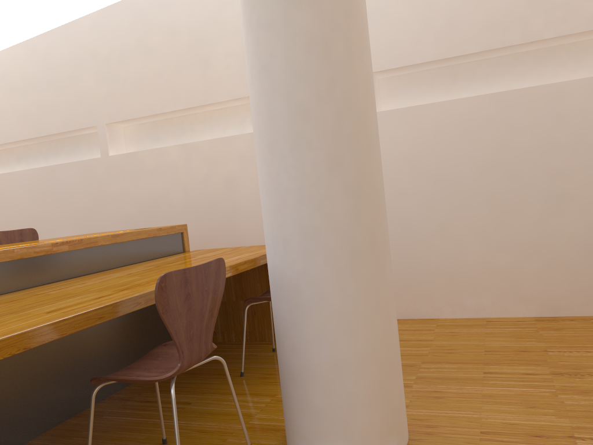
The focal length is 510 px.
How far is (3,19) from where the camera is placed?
15.2 ft

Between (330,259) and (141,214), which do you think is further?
(141,214)

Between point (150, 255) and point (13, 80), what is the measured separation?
265cm

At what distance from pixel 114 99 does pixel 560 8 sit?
321cm

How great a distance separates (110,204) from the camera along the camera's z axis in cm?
421

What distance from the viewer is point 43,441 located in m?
2.06

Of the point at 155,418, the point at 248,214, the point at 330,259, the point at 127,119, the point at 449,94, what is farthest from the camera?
the point at 127,119

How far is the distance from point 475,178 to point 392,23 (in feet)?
3.70

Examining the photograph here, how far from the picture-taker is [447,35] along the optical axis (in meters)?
3.19

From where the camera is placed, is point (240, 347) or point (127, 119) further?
point (127, 119)

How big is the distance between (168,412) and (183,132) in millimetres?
2516

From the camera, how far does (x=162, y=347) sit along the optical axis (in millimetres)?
1831

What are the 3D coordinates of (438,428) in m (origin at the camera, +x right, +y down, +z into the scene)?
(0.50, 0.73, 1.82)

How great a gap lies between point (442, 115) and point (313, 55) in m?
1.90

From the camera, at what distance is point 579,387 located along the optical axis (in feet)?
6.70

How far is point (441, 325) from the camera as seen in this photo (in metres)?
3.15

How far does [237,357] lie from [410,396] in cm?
116

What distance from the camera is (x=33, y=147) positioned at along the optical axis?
475 centimetres

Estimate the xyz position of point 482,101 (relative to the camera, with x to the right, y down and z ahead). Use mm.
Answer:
(1140, -743, 3144)

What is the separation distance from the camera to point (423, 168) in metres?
3.30

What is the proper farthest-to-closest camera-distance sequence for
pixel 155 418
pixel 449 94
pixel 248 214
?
pixel 248 214 → pixel 449 94 → pixel 155 418

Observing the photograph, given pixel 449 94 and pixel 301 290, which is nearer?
pixel 301 290

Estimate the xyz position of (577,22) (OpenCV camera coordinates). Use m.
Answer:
(1.61, -1.14, 2.93)
